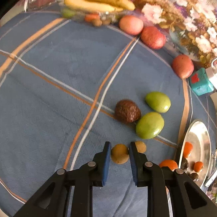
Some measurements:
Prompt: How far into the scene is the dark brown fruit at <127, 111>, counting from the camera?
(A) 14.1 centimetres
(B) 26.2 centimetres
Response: A

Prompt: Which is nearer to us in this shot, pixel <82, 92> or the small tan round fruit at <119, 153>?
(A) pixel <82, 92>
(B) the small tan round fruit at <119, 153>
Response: B

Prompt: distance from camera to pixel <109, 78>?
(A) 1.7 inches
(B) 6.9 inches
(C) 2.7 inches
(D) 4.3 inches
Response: B

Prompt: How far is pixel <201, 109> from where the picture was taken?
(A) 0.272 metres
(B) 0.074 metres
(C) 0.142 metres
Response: A

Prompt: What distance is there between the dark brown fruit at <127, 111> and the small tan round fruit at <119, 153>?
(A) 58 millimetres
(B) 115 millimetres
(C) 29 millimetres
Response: A

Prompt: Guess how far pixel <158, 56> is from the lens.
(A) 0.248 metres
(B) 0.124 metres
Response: A

